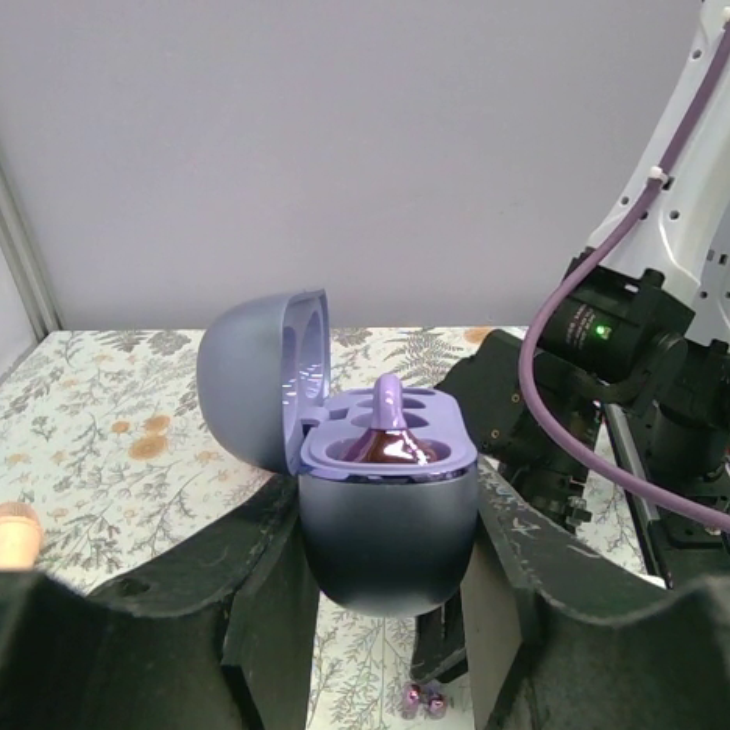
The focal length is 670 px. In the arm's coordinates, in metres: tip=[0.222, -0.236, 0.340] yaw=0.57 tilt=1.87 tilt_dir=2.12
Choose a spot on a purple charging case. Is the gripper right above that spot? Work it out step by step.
Purple charging case: pixel (389, 515)
Going straight down, the gripper lands: below the image
Error right in the image ≈ 0.003 m
Error up in the image ≈ -0.039 m (measured parallel to the ground, though from here the point appears above the landing spot)
Image right, in the arm's axes = (cos(yaw), sin(yaw)) = (cos(0.57), sin(0.57)) = (0.842, 0.540)
Image up, in the arm's axes = (-sin(yaw), cos(yaw)) = (-0.540, 0.842)
Move = error right · image right + error up · image up = 0.003 · (0.842, 0.540) + (-0.039) · (-0.540, 0.842) = (0.024, -0.031) m
New position = tip + move = (0.222, -0.236) + (0.024, -0.031) = (0.246, -0.267) m
Length of the move = √(0.024² + (-0.031)²) = 0.039 m
Lined up (within 0.02 m)? 0.039 ≥ 0.02, so no
